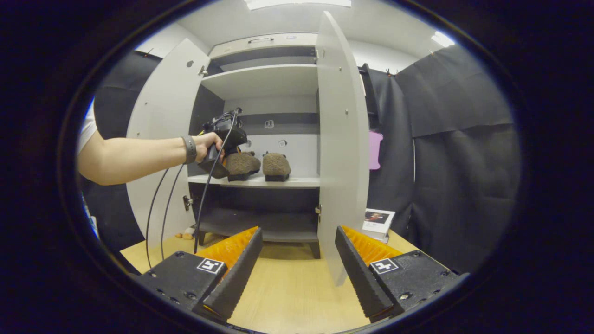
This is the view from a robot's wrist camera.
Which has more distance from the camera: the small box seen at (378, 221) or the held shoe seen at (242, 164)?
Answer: the small box
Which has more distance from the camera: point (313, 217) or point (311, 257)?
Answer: point (313, 217)
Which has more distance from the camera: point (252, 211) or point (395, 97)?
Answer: point (395, 97)
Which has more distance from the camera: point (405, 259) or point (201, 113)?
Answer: point (201, 113)
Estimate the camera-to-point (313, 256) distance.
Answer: about 0.448 m
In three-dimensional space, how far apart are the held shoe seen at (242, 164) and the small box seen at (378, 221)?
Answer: about 0.587 m
